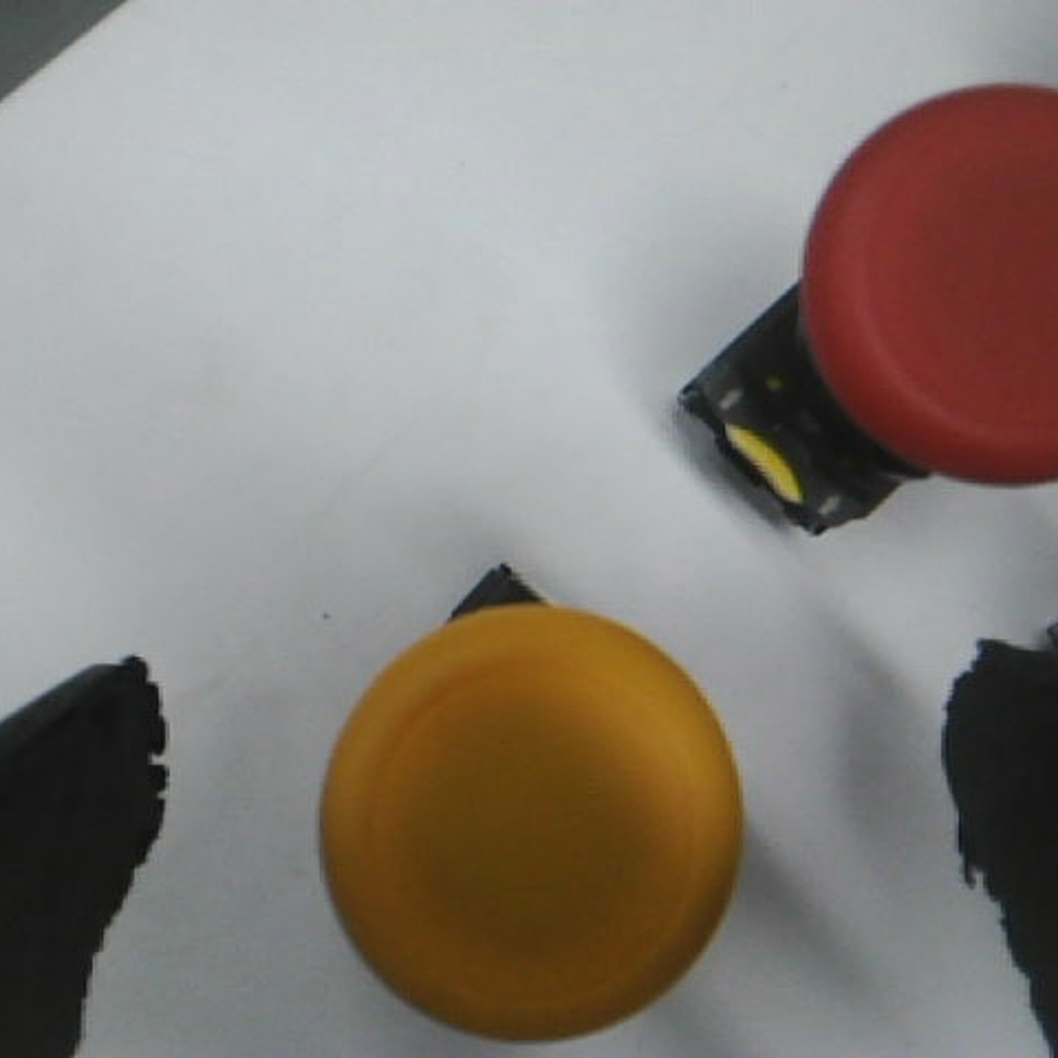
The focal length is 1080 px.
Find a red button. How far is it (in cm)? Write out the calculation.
Location: (1010, 281)
Endpoints: (1007, 87), (1007, 481)
Size in pixels = 481 - 87 = 394 px
Physical size ≈ 3.7 cm
Distance from the camera = focal length * physical size / size in pixels = 1080 * 3.7 / 394 = 10.1 cm
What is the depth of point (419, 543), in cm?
17.2
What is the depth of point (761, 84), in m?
0.179
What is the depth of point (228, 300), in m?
0.174
